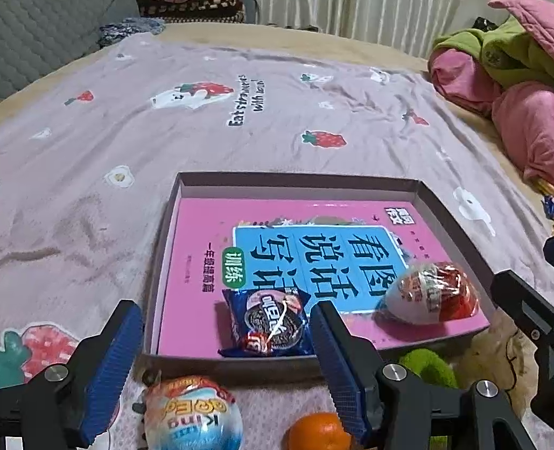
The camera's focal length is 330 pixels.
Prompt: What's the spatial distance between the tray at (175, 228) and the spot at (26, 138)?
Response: 345 millimetres

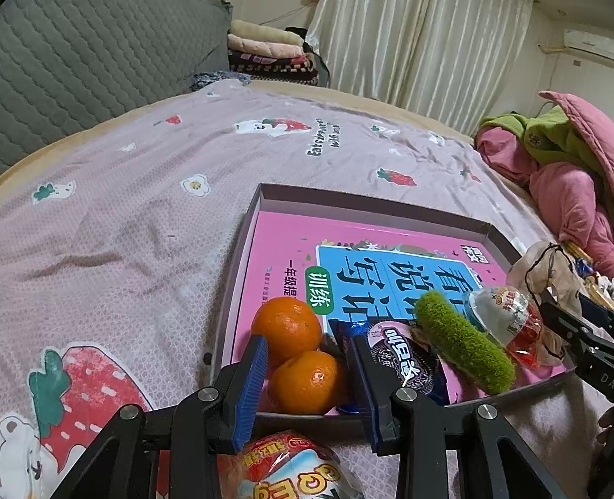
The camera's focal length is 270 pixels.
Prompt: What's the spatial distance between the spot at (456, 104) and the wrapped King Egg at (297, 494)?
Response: 3138 millimetres

